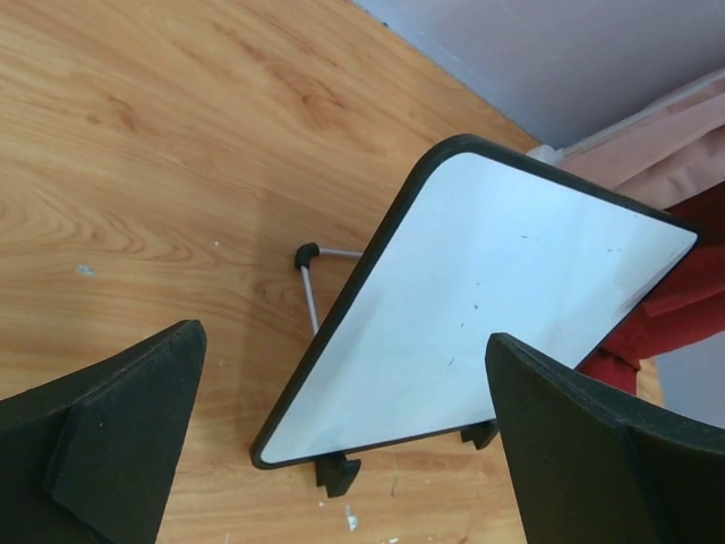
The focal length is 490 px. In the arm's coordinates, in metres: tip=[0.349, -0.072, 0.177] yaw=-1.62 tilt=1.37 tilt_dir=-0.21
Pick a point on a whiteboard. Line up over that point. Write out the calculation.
Whiteboard: pixel (514, 252)
Going straight down, the gripper lands at: (155, 408)
Gap right in the image ≈ 0.111 m
Gap up in the image ≈ 0.071 m
Image right, in the arm's axes = (cos(yaw), sin(yaw)) = (cos(-1.62), sin(-1.62)) = (-0.049, -0.999)
Image up, in the arm's axes = (-sin(yaw), cos(yaw)) = (0.999, -0.049)
Move = gap right × image right + gap up × image up = 0.111 × (-0.049, -0.999) + 0.071 × (0.999, -0.049) = (0.065, -0.114) m
Target = tip + move = (0.349, -0.072) + (0.065, -0.114) = (0.414, -0.186) m
Distance to move = √(0.065² + (-0.114)²) = 0.131 m
Lined up before moving (within 0.02 m)? 0.131 ≥ 0.02, so no
